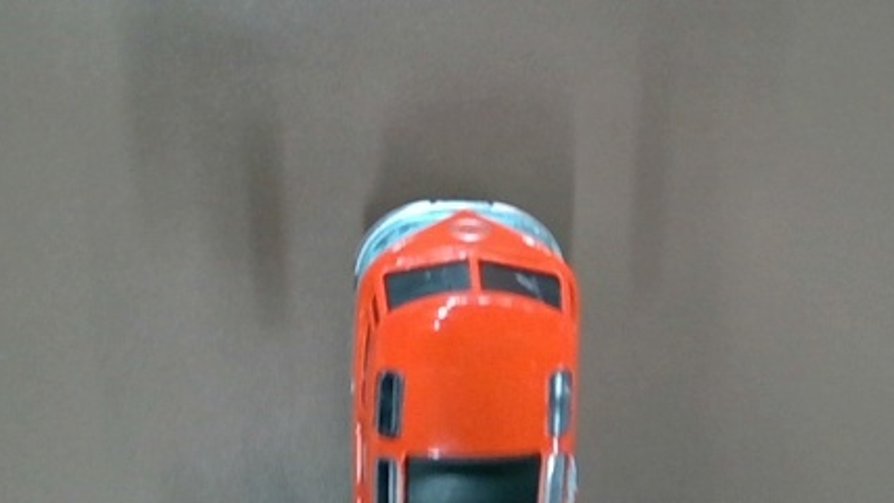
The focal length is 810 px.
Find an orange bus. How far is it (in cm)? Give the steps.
Pixel: (464, 282)
Endpoints: (355, 474), (575, 478)
Size in the image = √((575 - 355)² + (478 - 474)²) = 220 px
Actual size ≈ 4.4 cm
Depth = focal length · actual size / size in the image = 810 · 4.4 / 220 = 16.2 cm
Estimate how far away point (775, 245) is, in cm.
21.1
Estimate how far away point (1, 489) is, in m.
0.197
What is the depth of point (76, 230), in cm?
18.6
